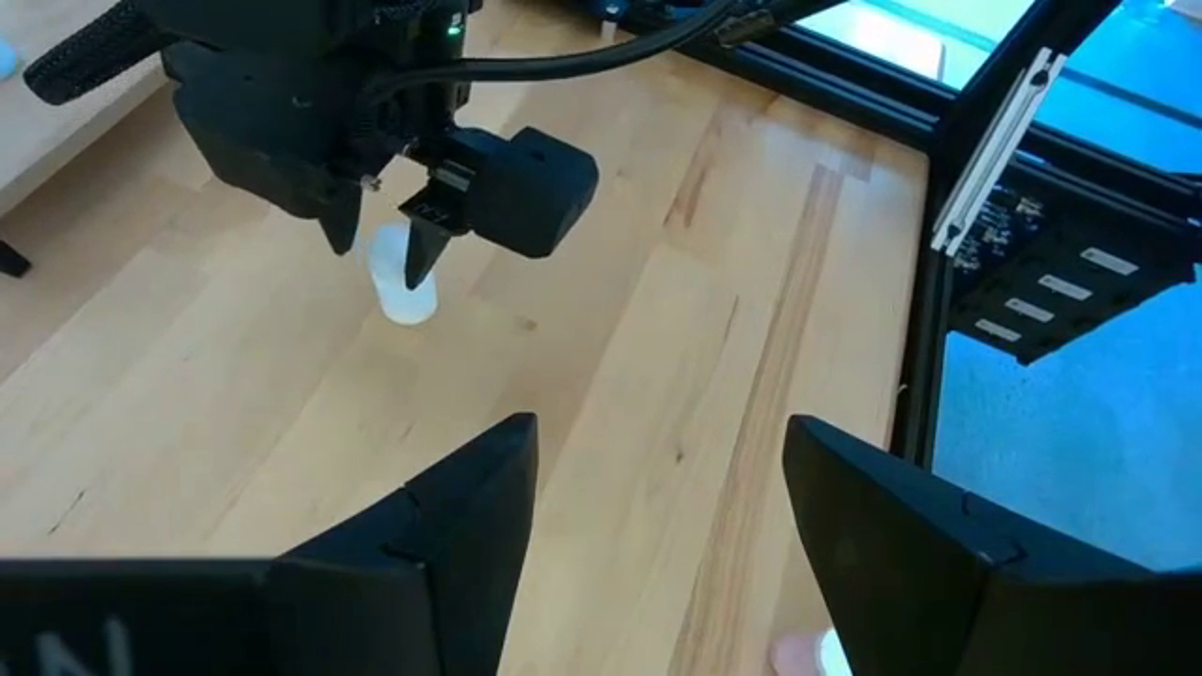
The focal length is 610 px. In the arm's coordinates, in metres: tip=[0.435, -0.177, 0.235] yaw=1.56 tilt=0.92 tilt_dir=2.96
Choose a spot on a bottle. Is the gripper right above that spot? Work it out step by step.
Bottle: at (406, 303)
Spot straight below the gripper: (529, 618)
Error right in the image ≈ -0.085 m
Error up in the image ≈ 0.163 m
Image right, in the arm's axes = (cos(yaw), sin(yaw)) = (cos(1.56), sin(1.56)) = (0.011, 1.000)
Image up, in the arm's axes = (-sin(yaw), cos(yaw)) = (-1.000, 0.011)
Move = error right × image right + error up × image up = -0.085 × (0.011, 1.000) + 0.163 × (-1.000, 0.011) = (-0.164, -0.083) m
New position = tip + move = (0.435, -0.177) + (-0.164, -0.083) = (0.271, -0.260) m
Distance to move = √((-0.164)² + (-0.083)²) = 0.184 m
Lined up (within 0.02 m)? 0.184 ≥ 0.02, so no
